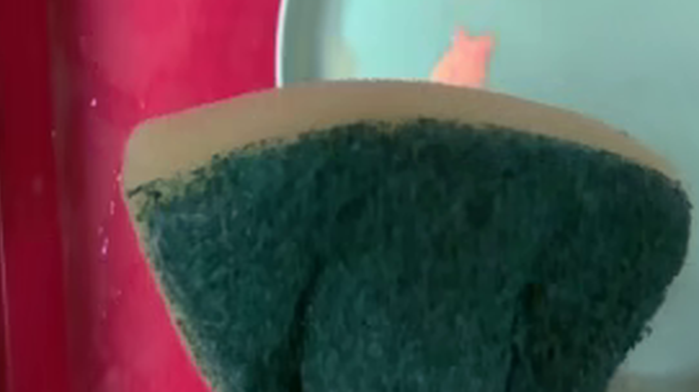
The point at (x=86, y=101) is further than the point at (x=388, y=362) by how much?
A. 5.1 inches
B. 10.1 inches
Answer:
A. 5.1 inches
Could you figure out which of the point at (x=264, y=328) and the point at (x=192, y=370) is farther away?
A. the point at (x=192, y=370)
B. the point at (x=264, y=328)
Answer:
A. the point at (x=192, y=370)
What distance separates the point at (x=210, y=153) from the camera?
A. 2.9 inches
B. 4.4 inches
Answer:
A. 2.9 inches
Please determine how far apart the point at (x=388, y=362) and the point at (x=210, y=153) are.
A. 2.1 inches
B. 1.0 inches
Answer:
B. 1.0 inches
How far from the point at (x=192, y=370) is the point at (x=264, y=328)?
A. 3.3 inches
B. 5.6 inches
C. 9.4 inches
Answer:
B. 5.6 inches
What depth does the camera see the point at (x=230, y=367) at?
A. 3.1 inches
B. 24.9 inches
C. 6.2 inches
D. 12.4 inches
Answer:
A. 3.1 inches
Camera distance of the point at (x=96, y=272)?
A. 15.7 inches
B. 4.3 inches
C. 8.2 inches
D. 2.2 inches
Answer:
C. 8.2 inches
